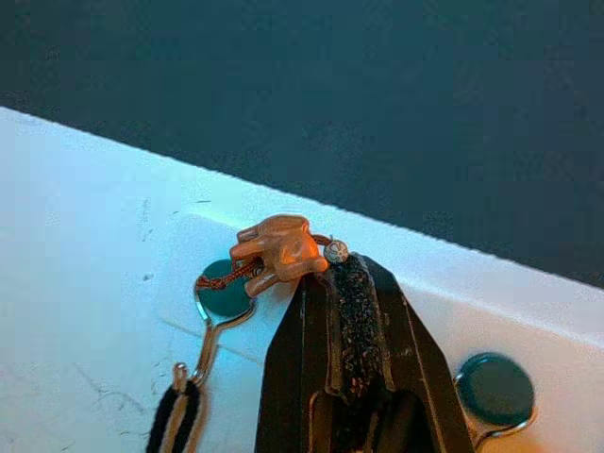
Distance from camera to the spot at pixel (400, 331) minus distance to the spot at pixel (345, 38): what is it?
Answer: -53 millimetres
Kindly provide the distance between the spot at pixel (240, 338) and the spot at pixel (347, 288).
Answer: 52 millimetres
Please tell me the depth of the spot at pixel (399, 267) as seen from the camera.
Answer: 118 millimetres
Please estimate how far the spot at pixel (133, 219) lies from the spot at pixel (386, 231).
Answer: 91 millimetres
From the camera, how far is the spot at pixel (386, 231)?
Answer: 120 millimetres
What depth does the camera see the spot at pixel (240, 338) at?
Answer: 124 millimetres
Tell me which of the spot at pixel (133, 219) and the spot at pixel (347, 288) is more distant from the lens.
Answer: The spot at pixel (133, 219)
